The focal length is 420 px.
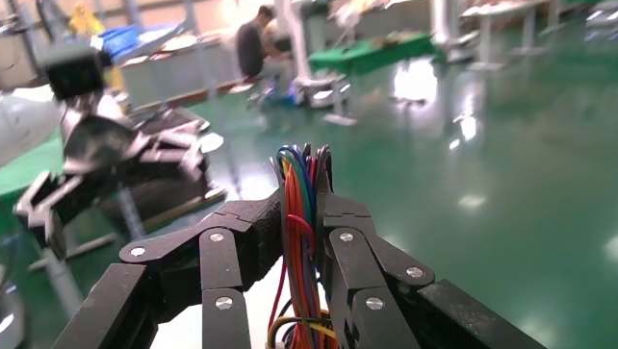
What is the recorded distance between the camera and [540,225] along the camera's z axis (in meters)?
2.348

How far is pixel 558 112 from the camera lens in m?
3.733

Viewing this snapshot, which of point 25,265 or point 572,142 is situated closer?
point 25,265

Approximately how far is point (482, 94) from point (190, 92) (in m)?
3.644

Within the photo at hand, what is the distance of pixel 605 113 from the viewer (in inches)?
140.69

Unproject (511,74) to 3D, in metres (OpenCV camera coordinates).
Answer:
(2.273, -1.131, 4.921)

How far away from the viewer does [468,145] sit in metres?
3.367

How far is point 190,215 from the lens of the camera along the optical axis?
1908 millimetres

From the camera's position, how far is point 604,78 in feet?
14.337

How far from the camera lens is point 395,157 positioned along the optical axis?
3.376 metres

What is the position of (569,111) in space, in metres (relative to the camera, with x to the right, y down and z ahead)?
(2.197, -0.539, 3.726)

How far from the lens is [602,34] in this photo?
19.649 feet

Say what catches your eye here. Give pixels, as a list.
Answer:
- wires (299, 231)

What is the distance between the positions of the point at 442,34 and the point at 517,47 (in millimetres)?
1086

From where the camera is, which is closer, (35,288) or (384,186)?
(35,288)

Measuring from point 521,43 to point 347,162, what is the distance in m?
4.193

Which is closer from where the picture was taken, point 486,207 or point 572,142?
point 486,207

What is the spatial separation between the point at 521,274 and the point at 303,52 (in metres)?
3.213
